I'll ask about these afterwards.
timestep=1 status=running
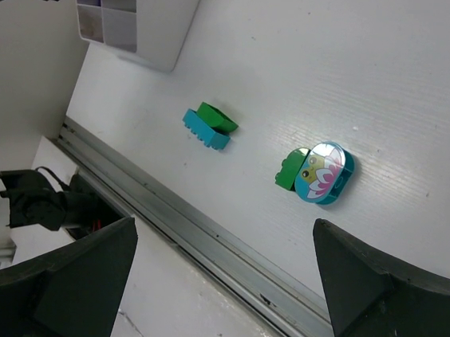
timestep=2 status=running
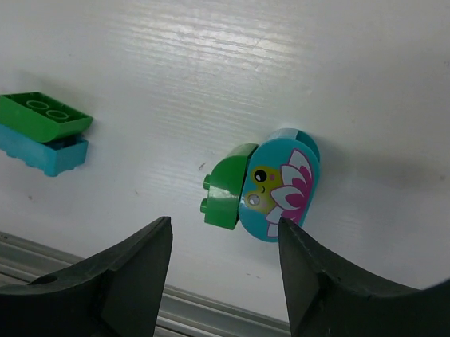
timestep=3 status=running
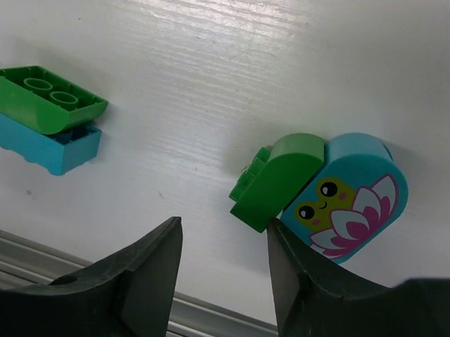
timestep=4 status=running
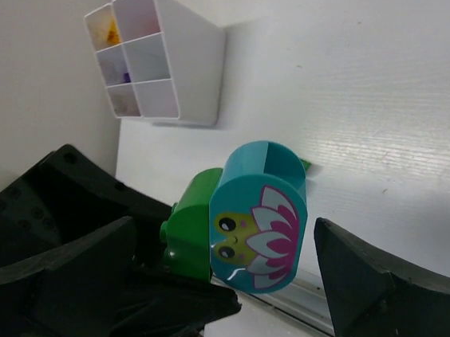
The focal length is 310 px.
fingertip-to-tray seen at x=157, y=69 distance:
40 centimetres
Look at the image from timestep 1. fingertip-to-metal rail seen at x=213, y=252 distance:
28 centimetres
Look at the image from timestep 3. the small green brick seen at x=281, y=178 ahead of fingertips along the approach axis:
1 centimetre
